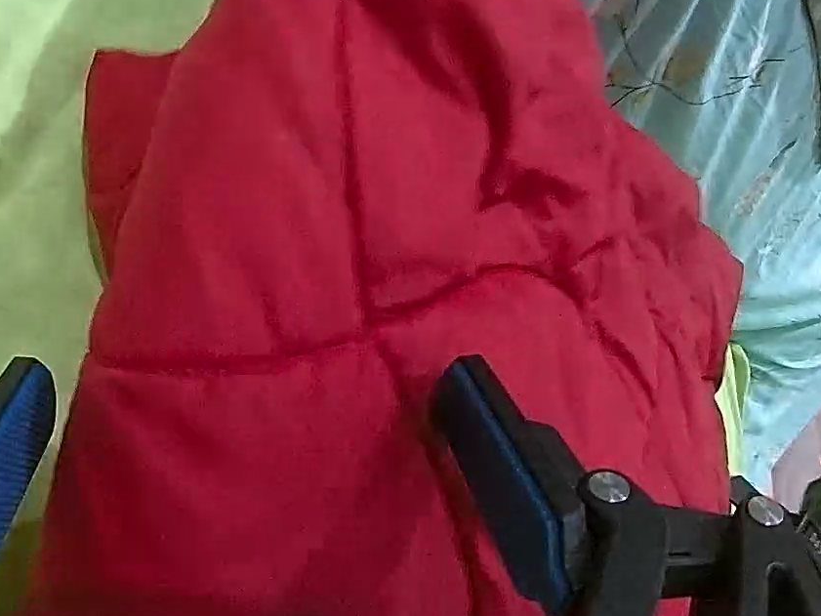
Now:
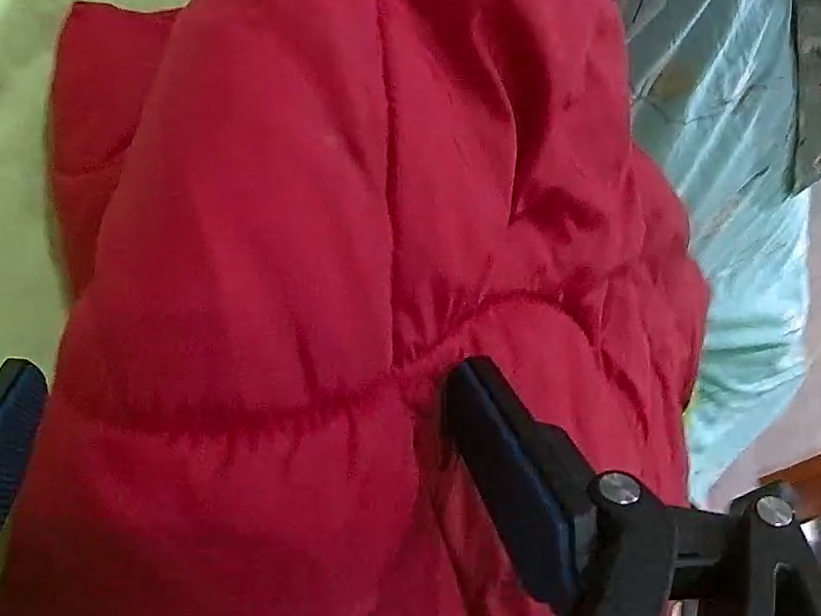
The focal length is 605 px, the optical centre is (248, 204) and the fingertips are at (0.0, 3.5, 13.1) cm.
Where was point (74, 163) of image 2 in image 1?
[105, 184]
